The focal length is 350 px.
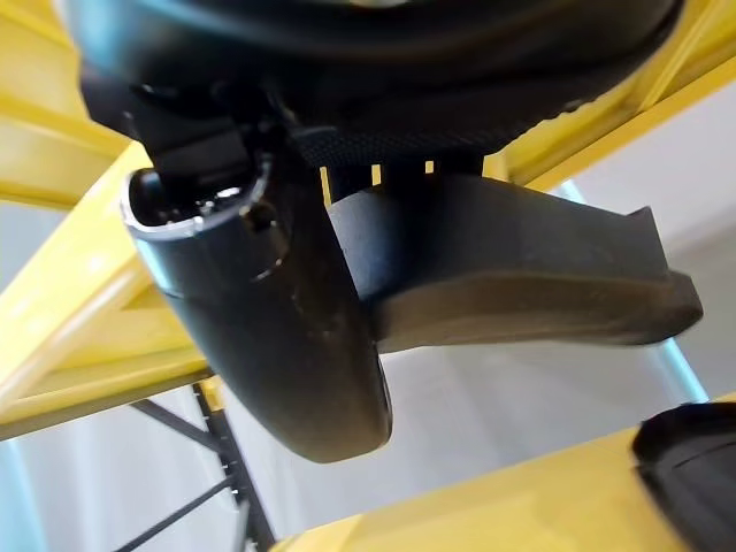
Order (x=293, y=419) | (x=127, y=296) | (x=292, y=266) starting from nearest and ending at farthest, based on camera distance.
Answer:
(x=292, y=266) < (x=293, y=419) < (x=127, y=296)

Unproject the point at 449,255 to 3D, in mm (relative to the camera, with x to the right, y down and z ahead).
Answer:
(19, -7, 81)

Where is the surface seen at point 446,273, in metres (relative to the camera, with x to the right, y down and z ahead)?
(0.018, -0.003, 0.079)

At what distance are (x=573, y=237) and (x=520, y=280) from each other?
0.086 feet

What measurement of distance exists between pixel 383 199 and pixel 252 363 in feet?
0.16

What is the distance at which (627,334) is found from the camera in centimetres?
10.4

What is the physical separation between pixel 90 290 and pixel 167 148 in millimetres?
145

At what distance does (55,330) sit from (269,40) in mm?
200

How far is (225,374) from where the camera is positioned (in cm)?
6.9

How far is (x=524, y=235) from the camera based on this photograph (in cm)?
8.9

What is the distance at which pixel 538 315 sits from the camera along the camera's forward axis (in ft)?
0.30

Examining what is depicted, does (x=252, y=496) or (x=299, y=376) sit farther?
(x=252, y=496)

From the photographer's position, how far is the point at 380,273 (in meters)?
0.08

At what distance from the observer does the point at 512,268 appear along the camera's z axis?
83mm

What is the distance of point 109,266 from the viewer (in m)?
0.15

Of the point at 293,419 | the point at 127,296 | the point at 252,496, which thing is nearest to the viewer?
the point at 293,419

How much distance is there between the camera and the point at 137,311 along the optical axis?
0.19m

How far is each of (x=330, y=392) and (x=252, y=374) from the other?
17 mm

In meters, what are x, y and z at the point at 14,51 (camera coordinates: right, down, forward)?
(-0.213, -0.142, 0.203)

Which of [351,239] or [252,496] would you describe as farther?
[252,496]

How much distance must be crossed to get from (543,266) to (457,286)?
24mm

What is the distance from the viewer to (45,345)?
0.18 metres

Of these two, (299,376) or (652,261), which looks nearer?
(299,376)
